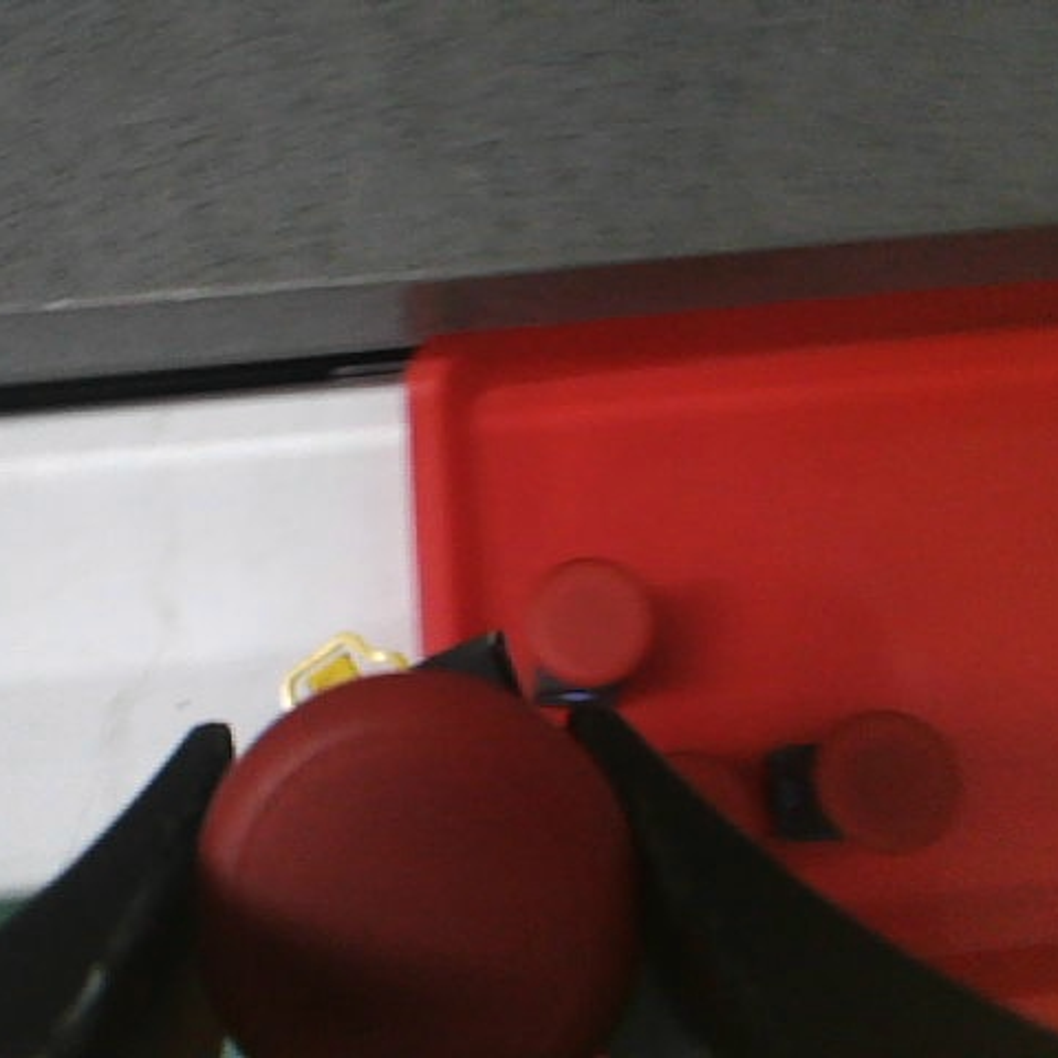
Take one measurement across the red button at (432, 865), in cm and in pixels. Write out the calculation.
Physical size ≈ 3.4 cm
Edges: (201, 865), (631, 865)
Size in the image = 631 - 201 = 430 px
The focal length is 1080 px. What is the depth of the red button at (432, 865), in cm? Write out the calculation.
Depth = focal length × physical size / size in the image = 1080 × 3.4 / 430 = 8.5 cm
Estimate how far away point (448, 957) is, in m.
0.08
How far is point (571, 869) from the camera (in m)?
0.08
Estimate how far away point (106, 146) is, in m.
0.35
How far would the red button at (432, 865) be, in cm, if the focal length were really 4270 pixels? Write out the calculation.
Depth = focal length × physical size / size in the image = 4270 × 3.4 / 430 = 33.8 cm
